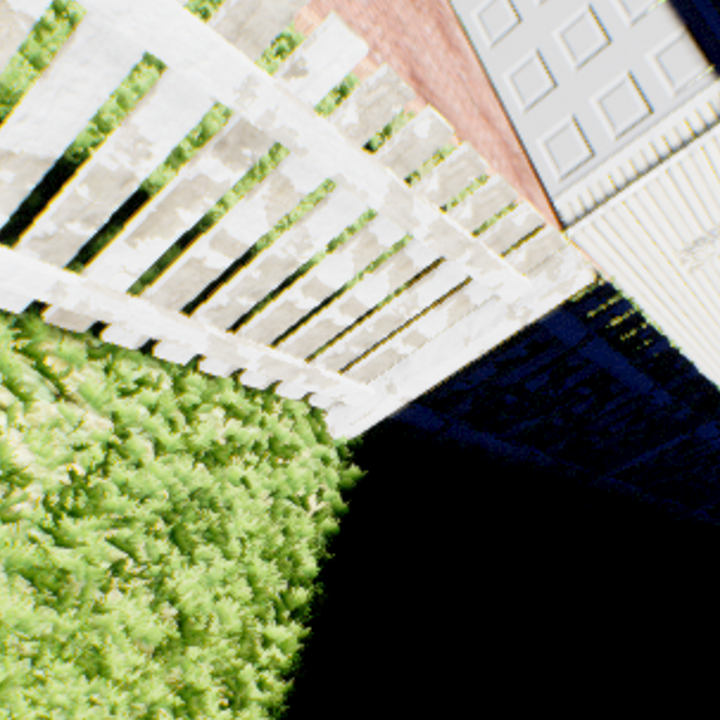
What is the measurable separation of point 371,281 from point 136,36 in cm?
121

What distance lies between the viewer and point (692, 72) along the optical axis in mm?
11468

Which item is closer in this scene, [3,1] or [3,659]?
[3,1]

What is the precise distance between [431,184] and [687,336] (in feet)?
49.4

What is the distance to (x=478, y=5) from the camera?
46.6 ft

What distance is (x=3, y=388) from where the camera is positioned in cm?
238

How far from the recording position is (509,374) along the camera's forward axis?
12.2ft

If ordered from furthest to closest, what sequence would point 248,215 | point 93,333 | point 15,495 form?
1. point 93,333
2. point 248,215
3. point 15,495

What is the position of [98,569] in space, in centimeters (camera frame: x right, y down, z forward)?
(-75, 60, 211)

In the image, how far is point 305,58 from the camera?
1.96 meters

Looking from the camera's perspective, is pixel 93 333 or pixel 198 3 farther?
pixel 198 3

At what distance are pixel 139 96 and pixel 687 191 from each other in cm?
968

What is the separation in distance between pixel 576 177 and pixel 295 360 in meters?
10.1

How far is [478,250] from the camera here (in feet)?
8.96

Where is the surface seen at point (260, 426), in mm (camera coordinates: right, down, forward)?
(-414, 294, 3160)

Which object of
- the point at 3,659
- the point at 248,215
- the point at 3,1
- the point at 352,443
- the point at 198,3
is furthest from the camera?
the point at 198,3

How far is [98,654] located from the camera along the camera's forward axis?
1950mm

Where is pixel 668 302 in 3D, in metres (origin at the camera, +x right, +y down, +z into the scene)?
(5.73, -0.95, 14.47)

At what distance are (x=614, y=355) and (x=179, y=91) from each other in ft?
8.48

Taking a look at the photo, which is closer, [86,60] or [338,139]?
[86,60]

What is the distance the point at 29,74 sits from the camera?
3.42 meters

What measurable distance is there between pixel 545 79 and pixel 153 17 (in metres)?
12.3

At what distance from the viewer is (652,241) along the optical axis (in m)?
12.5
